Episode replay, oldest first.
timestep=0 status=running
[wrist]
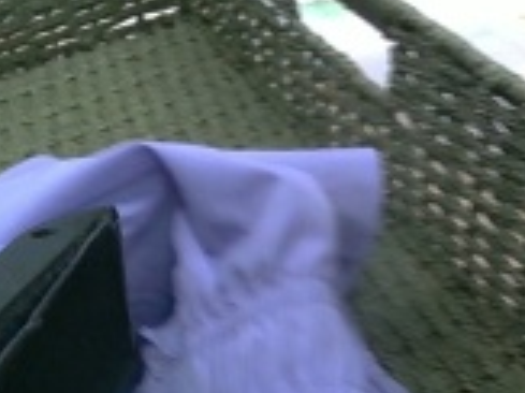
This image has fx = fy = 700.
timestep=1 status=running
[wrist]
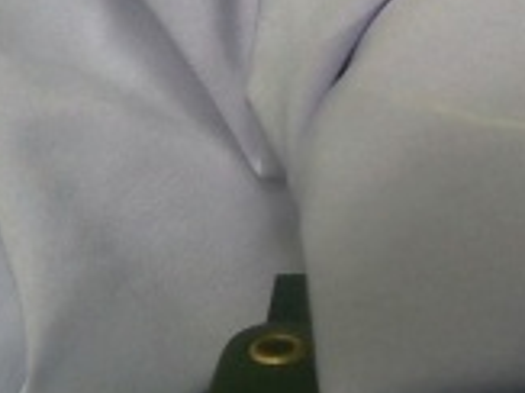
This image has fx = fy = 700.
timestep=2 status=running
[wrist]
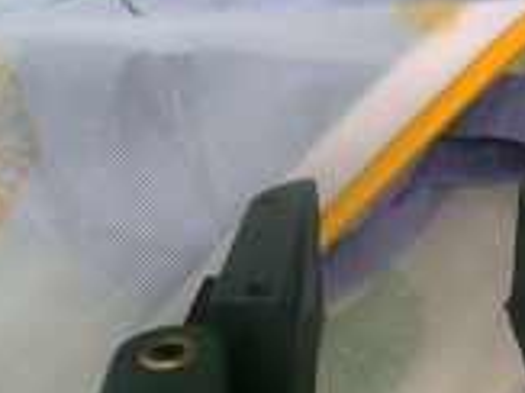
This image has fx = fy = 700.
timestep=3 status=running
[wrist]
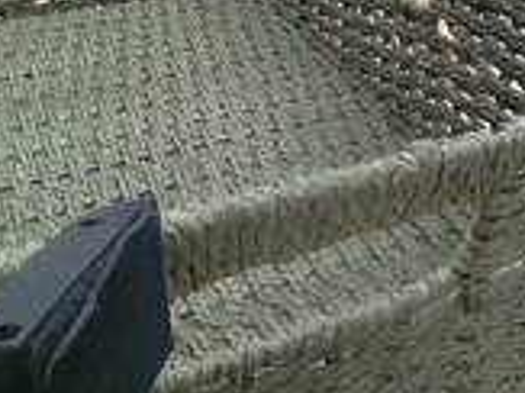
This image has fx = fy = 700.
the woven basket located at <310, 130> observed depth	34.7 cm
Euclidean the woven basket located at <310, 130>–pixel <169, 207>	8.5 cm
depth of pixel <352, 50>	38.0 cm
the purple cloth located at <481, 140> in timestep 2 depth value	22.6 cm
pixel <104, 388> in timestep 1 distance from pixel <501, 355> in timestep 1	7.2 cm
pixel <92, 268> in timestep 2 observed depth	19.6 cm
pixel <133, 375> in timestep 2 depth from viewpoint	7.0 cm
